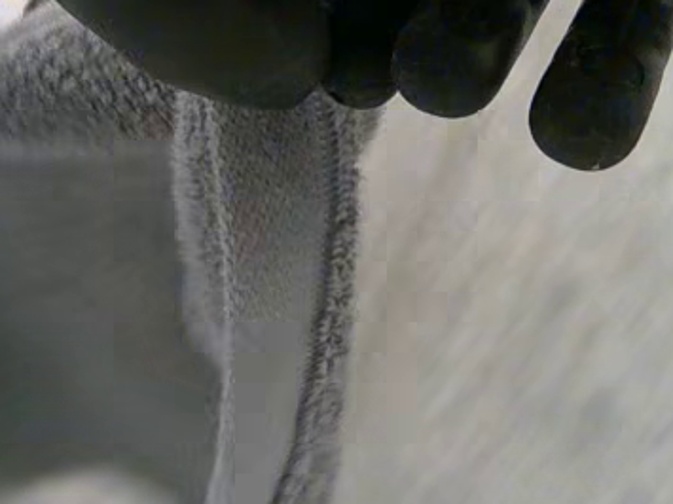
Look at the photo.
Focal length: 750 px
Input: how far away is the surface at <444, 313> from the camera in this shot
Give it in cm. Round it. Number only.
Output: 60
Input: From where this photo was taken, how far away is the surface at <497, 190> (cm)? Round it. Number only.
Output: 61
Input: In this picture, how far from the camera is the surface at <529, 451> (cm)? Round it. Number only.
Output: 55
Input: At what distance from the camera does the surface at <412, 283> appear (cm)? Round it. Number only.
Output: 62
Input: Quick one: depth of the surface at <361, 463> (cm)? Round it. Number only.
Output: 60
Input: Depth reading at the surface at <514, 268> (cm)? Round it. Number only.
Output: 59
